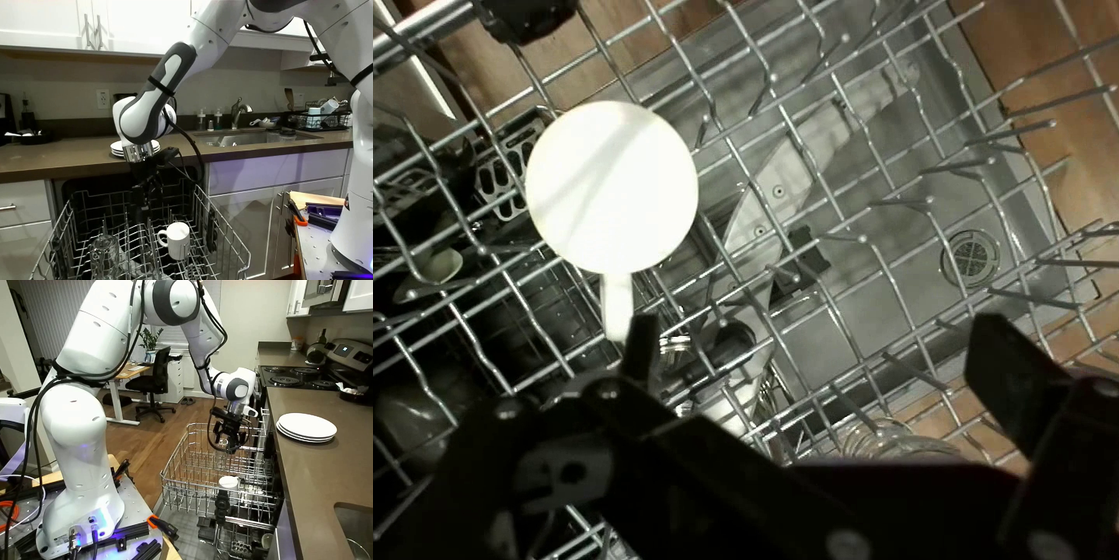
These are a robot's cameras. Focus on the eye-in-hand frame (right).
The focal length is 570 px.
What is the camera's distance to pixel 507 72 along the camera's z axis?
90.3 cm

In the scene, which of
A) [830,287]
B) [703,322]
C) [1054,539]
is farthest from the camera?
[830,287]

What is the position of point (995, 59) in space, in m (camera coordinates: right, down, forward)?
(0.416, -0.371, 0.988)

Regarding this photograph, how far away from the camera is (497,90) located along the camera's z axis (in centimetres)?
90.4

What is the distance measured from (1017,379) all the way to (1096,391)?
0.020 meters

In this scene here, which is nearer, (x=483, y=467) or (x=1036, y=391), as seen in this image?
(x=483, y=467)

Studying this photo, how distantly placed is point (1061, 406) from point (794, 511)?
7.2 centimetres

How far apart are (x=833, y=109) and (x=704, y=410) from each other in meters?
0.232

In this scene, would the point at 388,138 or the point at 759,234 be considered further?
the point at 388,138

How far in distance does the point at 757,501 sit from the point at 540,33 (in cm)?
34.4

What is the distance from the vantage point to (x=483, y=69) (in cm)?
90.0

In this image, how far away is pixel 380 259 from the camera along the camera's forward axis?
505 millimetres

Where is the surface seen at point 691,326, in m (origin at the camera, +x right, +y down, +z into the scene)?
(-0.037, 0.031, 0.383)

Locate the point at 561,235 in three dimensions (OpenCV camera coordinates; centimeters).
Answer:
(-8.3, -2.0, 25.0)

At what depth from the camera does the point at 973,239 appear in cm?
80.9

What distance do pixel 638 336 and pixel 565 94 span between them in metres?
0.876

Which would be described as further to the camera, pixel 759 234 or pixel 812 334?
pixel 812 334

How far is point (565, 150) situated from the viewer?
24.3 cm

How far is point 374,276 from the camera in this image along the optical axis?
338 millimetres

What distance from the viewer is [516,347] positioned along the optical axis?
771 millimetres

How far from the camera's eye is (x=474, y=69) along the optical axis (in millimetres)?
898

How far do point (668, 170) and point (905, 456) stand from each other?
0.711 ft

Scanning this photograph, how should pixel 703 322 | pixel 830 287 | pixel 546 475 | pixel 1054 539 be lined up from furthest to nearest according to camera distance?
pixel 830 287 > pixel 703 322 > pixel 546 475 > pixel 1054 539
